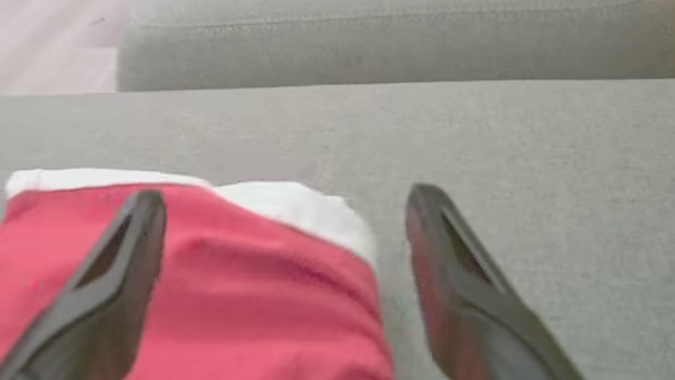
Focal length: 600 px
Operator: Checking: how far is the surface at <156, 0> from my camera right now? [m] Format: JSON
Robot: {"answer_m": 0.607}
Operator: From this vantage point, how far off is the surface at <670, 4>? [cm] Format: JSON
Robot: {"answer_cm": 56.1}
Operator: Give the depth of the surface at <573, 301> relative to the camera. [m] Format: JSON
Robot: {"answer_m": 0.238}
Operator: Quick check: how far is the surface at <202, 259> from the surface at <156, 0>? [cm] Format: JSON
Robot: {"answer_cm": 49.6}
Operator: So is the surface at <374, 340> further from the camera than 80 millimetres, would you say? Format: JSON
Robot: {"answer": true}
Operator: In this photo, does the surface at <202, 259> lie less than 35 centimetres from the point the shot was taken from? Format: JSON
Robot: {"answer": true}
